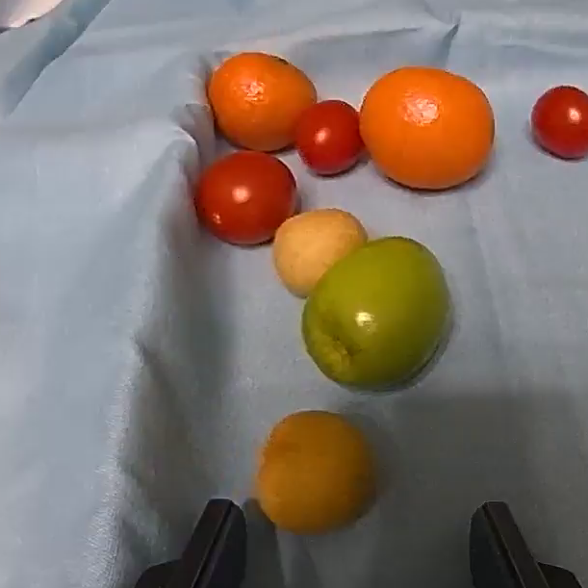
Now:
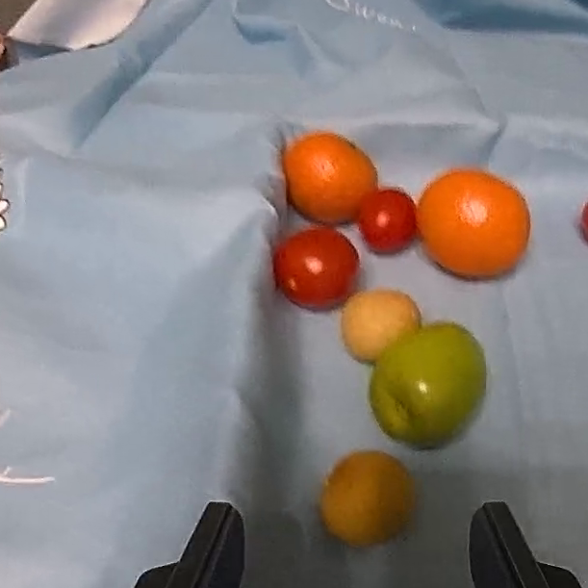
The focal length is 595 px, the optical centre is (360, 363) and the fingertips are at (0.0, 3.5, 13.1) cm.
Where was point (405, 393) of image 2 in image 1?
[340, 326]
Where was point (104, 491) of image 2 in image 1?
[19, 476]
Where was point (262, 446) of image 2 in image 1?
[169, 403]
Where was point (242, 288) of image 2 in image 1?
[150, 226]
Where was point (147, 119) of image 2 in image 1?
[74, 75]
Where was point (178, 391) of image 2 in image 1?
[90, 352]
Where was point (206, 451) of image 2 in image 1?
[106, 415]
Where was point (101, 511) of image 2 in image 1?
[16, 500]
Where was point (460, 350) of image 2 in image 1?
[412, 270]
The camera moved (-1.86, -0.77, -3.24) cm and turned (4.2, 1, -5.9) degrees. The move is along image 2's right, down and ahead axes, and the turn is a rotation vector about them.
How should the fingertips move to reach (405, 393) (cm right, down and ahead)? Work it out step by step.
Match in image 1: (340, 326)
Lens distortion: small
Corrected for the turn = (340, 326) rotated by (-4.2, -1, 5.9) degrees = (331, 367)
Shift in x = 331 - 405 = -74 px
Pixels from centre = 331 - 360 = -29 px
Depth = (focal length * move right - pixels from centre * move ahead) / shift = (595 * (-1.86) - (-29) * (-3.24)) / (-74) = (-1106.7 - 93.96) / (-74) = -1200.66 / (-74) = 16.2 cm
Right of the camera = (x - centre x) * depth / focal length = (405 - 360) * 16.2 / 595 = 1.2 cm
Down from the camera = (y - centre y) * depth / focal length = (393 - 363) * 16.2 / 595 = 0.8 cm
Offset = (right, down, depth) - fingertips = (1.2, 0.8, 16.2) - (0.0, 3.5, 13.1) = (1.2, -2.7, 3.1) cm
Between the fingers? no
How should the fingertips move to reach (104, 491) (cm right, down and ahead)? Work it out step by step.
Match in image 1: (19, 476)
Lens distortion: too large to triangulate
Depth by eye ~ 16.7 cm
Right of the camera ~ -7.8 cm
Down from the camera ~ 3.9 cm
Offset = (right, down, depth) - fingertips = (-7.8, 3.9, 16.7) - (0.0, 3.5, 13.1) = (-7.8, 0.4, 3.6) cm
Between the fingers? no
